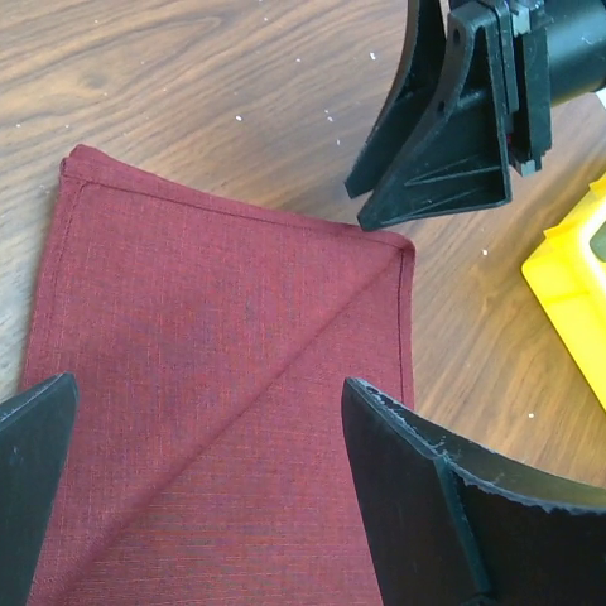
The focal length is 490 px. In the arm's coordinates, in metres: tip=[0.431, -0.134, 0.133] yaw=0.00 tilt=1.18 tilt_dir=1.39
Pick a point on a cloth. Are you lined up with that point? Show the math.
Cloth: at (210, 321)
Going straight down, the gripper lands at: (121, 417)
Gap right in the image ≈ 0.047 m
Gap up in the image ≈ 0.056 m
Image right, in the arm's axes = (cos(yaw), sin(yaw)) = (cos(0.00), sin(0.00)) = (1.000, 0.000)
Image up, in the arm's axes = (-sin(yaw), cos(yaw)) = (0.000, 1.000)
Move = gap right * image right + gap up * image up = 0.047 * (1.000, 0.000) + 0.056 * (0.000, 1.000) = (0.047, 0.056) m
Goal = tip + move = (0.431, -0.134) + (0.047, 0.056) = (0.478, -0.078) m
Length of the move = sqrt(0.047^2 + 0.056^2) = 0.073 m
Lined up (within 0.02 m)? 0.073 >= 0.02, so no
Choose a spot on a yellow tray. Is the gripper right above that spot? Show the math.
Yellow tray: at (583, 291)
Going straight down, the gripper lands at: (121, 417)
Gap right in the image ≈ 0.363 m
Gap up in the image ≈ 0.110 m
Image right, in the arm's axes = (cos(yaw), sin(yaw)) = (cos(0.00), sin(0.00)) = (1.000, 0.000)
Image up, in the arm's axes = (-sin(yaw), cos(yaw)) = (0.000, 1.000)
Move = gap right * image right + gap up * image up = 0.363 * (1.000, 0.000) + 0.110 * (0.000, 1.000) = (0.363, 0.110) m
Goal = tip + move = (0.431, -0.134) + (0.363, 0.110) = (0.794, -0.024) m
Length of the move = sqrt(0.363^2 + 0.110^2) = 0.379 m
Lined up (within 0.02 m)? 0.379 >= 0.02, so no
